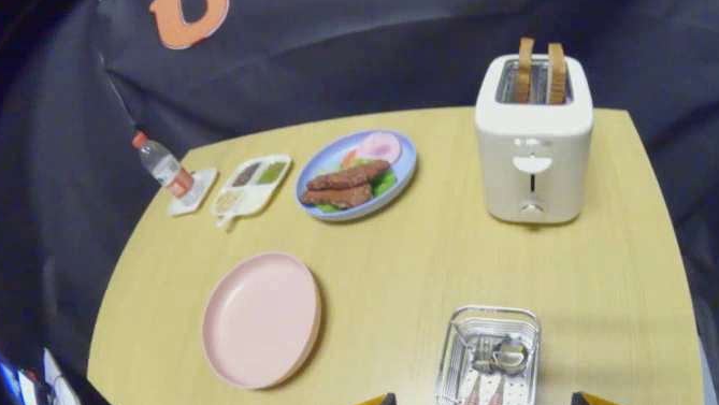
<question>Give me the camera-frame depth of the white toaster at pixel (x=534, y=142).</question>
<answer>30.2 cm</answer>
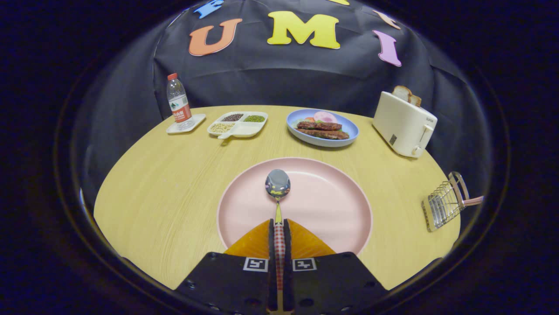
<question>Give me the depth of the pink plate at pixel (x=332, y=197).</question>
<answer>20.4 cm</answer>
